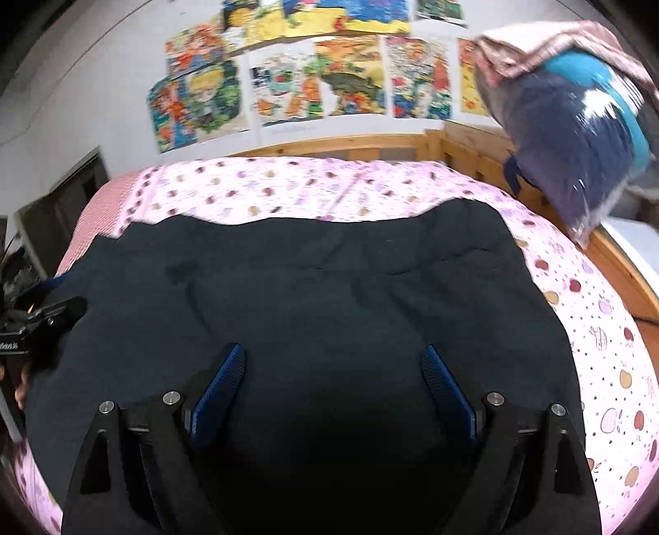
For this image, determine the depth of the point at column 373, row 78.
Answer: 73.1 centimetres.
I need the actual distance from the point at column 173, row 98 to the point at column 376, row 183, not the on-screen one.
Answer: 105.2 centimetres.
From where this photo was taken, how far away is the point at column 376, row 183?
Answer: 40.8 centimetres.
